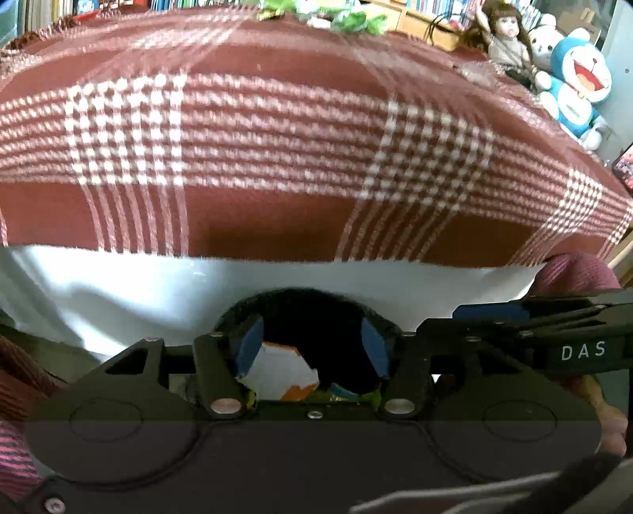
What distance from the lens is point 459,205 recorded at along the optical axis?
21.7cm

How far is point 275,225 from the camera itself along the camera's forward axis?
218 mm

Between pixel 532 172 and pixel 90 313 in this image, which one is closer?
pixel 532 172

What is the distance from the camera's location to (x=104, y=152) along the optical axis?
14.8 centimetres

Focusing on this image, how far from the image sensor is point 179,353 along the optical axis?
0.089 m

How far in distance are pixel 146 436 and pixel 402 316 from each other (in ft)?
1.417

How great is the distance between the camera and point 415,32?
576 millimetres

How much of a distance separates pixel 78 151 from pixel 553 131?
0.520 meters

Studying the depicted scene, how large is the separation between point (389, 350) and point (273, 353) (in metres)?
0.329

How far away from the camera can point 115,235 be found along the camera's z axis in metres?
0.200

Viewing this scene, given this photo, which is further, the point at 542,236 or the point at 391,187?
the point at 542,236

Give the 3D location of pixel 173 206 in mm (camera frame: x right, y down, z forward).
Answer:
(-100, -30, 191)

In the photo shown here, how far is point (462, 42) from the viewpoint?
0.571 m

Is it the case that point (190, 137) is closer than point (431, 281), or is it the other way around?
point (190, 137)

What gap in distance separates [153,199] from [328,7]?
0.346 metres

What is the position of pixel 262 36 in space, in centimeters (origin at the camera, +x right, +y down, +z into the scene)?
(-5.0, -20.3, 22.5)

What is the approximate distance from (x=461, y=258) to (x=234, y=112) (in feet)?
0.788

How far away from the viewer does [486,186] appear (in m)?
0.201

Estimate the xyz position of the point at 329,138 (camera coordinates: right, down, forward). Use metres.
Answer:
(0.009, -0.066, 0.169)

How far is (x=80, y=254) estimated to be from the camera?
0.295m

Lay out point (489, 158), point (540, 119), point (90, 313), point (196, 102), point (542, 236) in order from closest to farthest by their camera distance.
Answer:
point (196, 102), point (489, 158), point (542, 236), point (540, 119), point (90, 313)

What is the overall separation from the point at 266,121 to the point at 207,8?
1.729 ft

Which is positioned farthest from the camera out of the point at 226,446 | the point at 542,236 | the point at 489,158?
the point at 542,236
